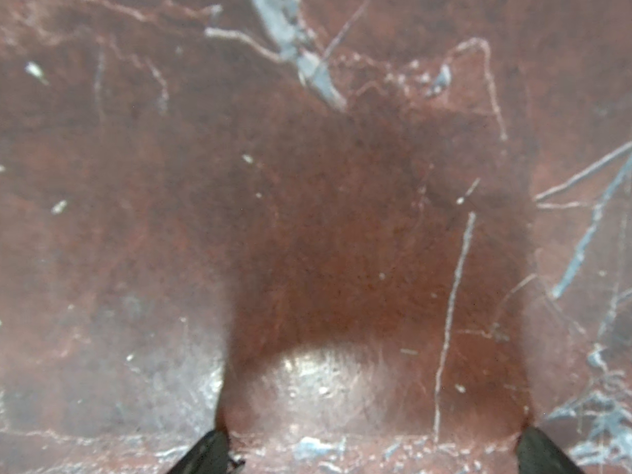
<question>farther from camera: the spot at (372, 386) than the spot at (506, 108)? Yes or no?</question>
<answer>Yes.</answer>
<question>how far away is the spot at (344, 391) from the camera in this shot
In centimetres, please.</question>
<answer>Approx. 9.0 centimeters.</answer>
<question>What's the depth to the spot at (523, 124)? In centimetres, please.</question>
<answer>Approx. 6.5 centimeters.</answer>
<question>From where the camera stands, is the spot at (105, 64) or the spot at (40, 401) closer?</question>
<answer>The spot at (105, 64).</answer>
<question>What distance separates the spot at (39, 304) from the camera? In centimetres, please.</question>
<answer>Approx. 9.5 centimeters.</answer>
